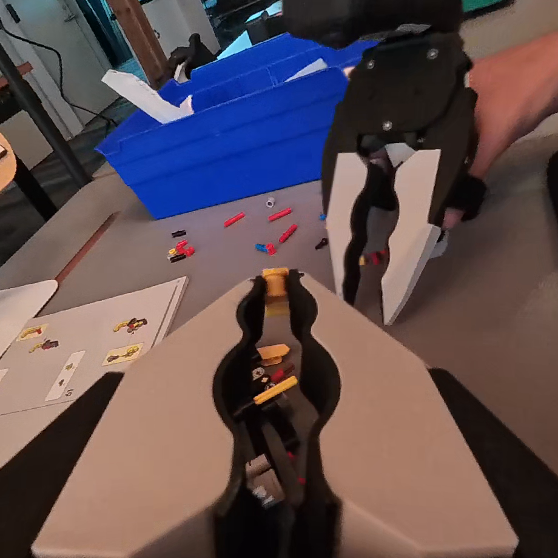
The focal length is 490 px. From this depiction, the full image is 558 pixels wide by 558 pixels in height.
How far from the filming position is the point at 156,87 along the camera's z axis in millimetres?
4542

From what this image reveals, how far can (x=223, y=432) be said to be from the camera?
0.261 ft

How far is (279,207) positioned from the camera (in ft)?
1.635

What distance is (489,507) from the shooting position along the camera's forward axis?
0.218 feet

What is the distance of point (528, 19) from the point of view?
64.8cm

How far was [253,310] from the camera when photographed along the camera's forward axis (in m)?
0.119

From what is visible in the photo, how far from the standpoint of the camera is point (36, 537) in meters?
0.063

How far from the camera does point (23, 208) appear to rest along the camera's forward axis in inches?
139.17

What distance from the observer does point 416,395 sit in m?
0.087
